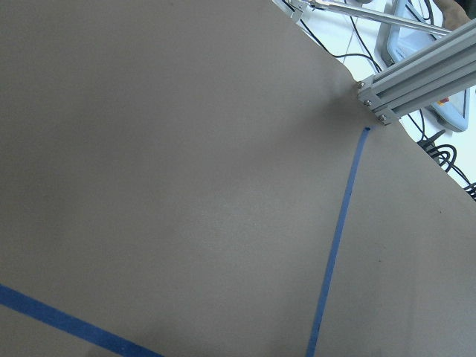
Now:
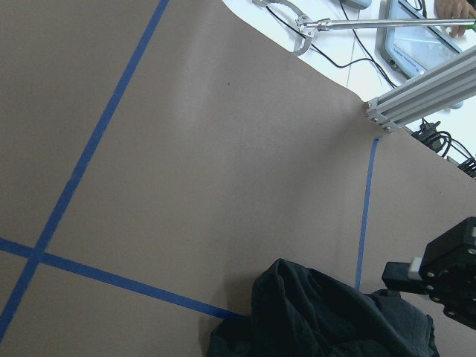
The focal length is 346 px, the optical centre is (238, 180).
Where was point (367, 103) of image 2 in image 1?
[359, 83]
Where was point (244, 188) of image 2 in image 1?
[169, 145]
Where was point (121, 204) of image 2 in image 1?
out of view
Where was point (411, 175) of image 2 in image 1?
[406, 182]
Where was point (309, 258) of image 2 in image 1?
[252, 262]
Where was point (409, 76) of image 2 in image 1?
hidden
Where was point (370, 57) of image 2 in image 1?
[368, 55]
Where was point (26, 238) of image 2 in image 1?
out of view
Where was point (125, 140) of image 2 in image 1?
out of view
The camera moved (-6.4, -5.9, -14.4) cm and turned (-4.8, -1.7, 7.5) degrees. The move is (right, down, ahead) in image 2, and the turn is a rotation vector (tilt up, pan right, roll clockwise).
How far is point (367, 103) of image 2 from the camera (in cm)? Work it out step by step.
In image 1: (359, 83)
Lens distortion: small
With the camera's turn undone = (359, 83) rotated by (4.8, 1.7, -7.5) degrees = (358, 33)
Parallax in y = 33 - 103 = -70 px
Pixels from centre = 33 - 180 = -147 px
Depth = (focal length * move down - pixels from centre * move ahead) / parallax = (346 * (-5.9) - (-147) * (-14.4)) / (-70) = (-2041.4 - 2116.8) / (-70) = -4158.2 / (-70) = 59.4 cm
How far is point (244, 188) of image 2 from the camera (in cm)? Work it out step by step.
In image 1: (169, 145)
Lens distortion: small
With the camera's turn undone = (169, 145) rotated by (4.8, 1.7, -7.5) degrees = (173, 125)
Parallax in x = 173 - 244 = -71 px
Pixels from centre = 173 - 238 = -65 px
Depth = (focal length * move right - pixels from centre * move ahead) / parallax = (346 * (-6.4) - (-65) * (-14.4)) / (-71) = (-2214.4 - 936) / (-71) = -3150.4 / (-71) = 44.4 cm
